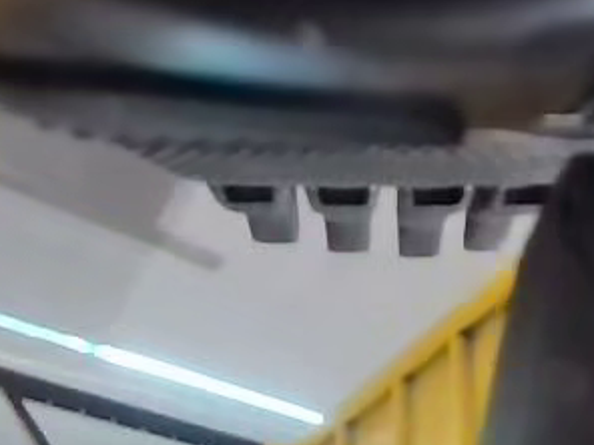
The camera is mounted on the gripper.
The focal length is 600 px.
In the real scene, the point at <544, 115> and the point at <410, 149> are separated by 1.4cm, point to point.
In this image, the depth of the point at <544, 115> is roughly 5.2cm.
Measured from the camera, the point at <506, 357> is 6.0cm away.
The scene depth at the point at <428, 159> is 6.4cm.
Measured in 3D, the distance from the point at <506, 357> to the point at <428, 159> is 2.3cm.
